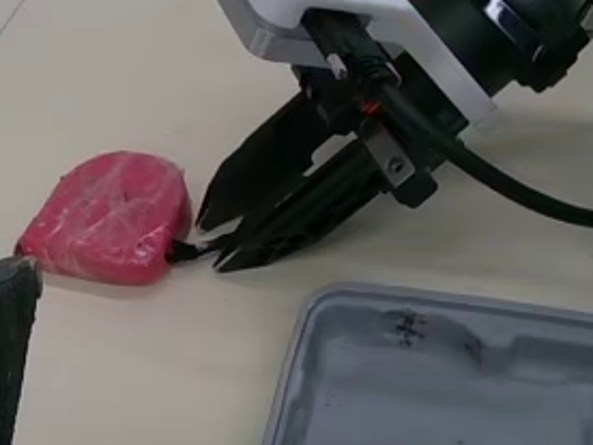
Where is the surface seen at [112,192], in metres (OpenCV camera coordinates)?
(-0.073, -0.012, 0.338)

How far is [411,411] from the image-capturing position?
0.873ft

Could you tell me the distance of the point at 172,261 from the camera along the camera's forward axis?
0.326m

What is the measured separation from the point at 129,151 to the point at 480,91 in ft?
0.500

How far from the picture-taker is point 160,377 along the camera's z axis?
0.294 m

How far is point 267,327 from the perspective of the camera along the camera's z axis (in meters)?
0.302

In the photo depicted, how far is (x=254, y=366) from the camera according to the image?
0.291 m

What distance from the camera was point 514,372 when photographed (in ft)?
0.889

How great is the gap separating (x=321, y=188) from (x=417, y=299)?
51 mm

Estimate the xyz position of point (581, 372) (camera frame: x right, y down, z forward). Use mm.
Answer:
(89, 47, 268)

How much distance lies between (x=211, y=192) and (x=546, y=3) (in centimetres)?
14.1

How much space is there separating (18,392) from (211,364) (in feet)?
0.675

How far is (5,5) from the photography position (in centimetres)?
47.4

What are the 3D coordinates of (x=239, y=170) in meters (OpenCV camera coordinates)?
(-0.021, -0.019, 0.319)

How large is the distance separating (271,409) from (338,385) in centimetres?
2.8

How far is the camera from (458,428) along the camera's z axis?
261 mm

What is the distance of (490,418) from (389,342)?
40mm

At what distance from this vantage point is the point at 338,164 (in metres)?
0.293
